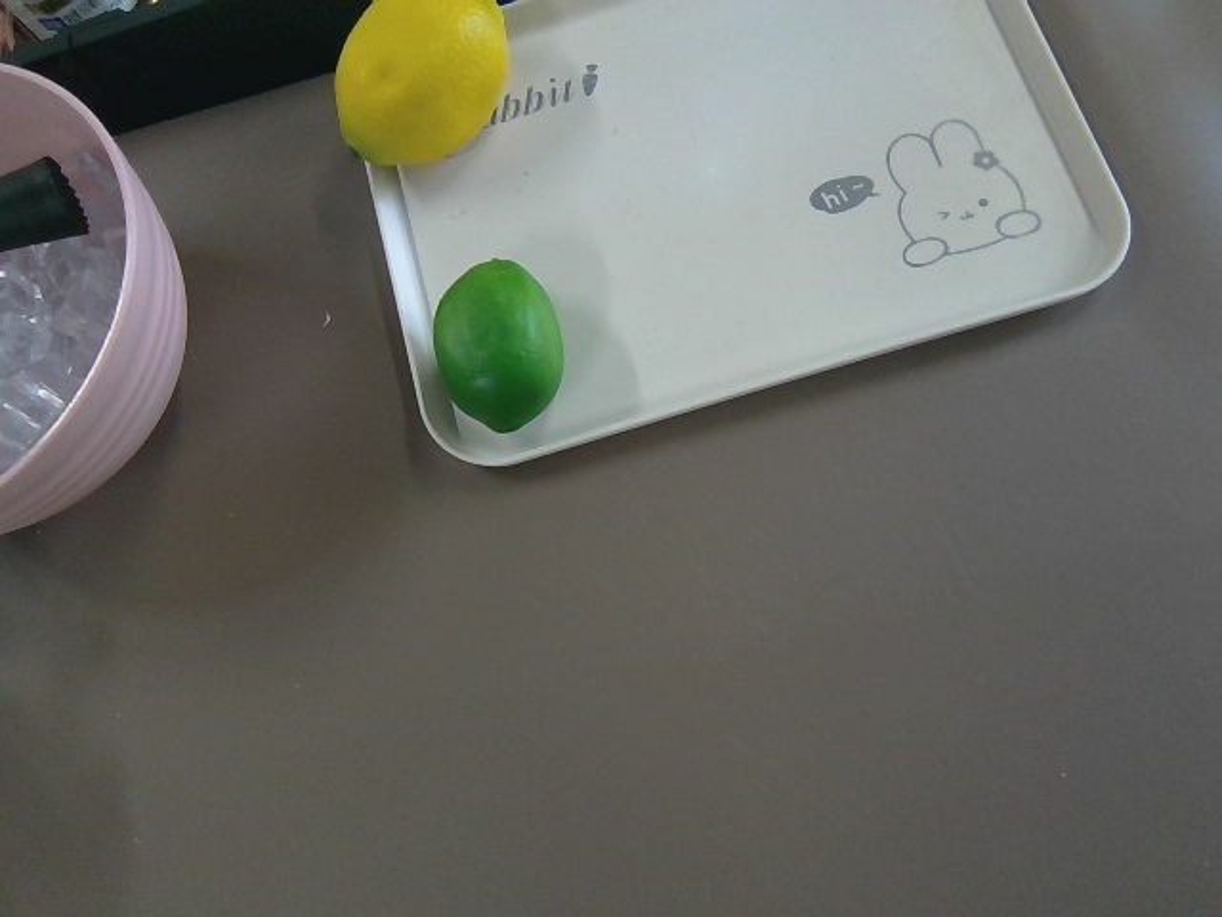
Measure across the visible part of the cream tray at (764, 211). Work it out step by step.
Actual span ≈ 30.9 cm
Edges: (390, 270), (1059, 70)
Span in the image = sqrt((1059 - 390)^2 + (270 - 70)^2) = 698 px
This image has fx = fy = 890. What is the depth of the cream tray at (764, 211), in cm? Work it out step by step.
Depth = focal length * actual span / span in the image = 890 * 30.9 / 698 = 39.4 cm
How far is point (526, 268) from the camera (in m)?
0.404
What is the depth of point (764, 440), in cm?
37.3
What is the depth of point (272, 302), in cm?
41.7
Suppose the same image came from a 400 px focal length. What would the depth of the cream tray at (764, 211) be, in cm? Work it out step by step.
Depth = focal length * actual span / span in the image = 400 * 30.9 / 698 = 17.7 cm
